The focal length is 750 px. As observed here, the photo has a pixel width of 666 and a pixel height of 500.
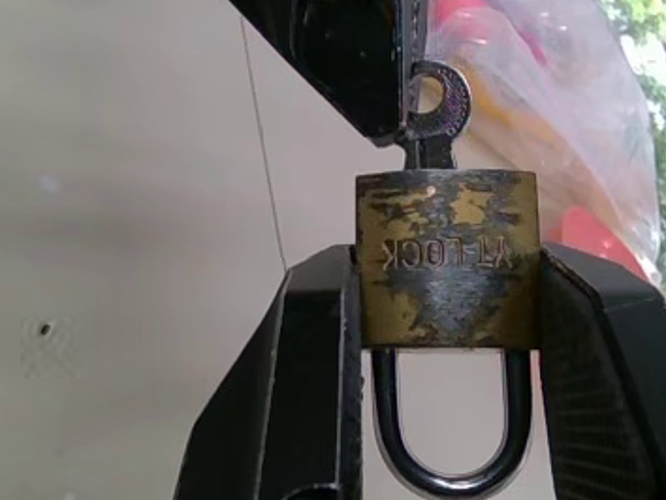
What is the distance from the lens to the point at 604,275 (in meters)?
0.084

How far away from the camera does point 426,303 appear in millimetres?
94

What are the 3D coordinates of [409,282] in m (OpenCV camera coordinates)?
(0.010, 0.004, 0.094)

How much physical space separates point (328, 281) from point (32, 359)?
0.148 meters

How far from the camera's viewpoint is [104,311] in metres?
0.231

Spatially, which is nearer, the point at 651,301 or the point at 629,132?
the point at 651,301

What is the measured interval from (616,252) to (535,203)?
1.323 feet

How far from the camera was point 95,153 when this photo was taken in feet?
0.819

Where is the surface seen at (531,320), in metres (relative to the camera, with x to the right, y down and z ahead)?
(0.025, 0.009, 0.094)

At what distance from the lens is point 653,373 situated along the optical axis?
6.7 centimetres

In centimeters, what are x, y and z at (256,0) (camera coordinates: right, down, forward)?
(-1.1, -3.6, 10.5)

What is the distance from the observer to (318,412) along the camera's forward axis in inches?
2.62

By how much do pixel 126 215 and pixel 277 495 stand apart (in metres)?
0.203

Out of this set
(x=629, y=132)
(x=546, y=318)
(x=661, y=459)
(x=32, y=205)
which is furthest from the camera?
(x=629, y=132)

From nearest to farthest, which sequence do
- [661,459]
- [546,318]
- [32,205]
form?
[661,459]
[546,318]
[32,205]

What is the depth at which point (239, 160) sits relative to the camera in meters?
0.305

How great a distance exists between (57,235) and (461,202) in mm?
165

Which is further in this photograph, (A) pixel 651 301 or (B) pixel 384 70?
(B) pixel 384 70

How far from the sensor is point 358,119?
0.361ft

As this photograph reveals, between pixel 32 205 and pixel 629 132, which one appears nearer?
pixel 32 205

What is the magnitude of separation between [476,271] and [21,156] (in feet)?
0.587

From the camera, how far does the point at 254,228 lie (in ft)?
0.978
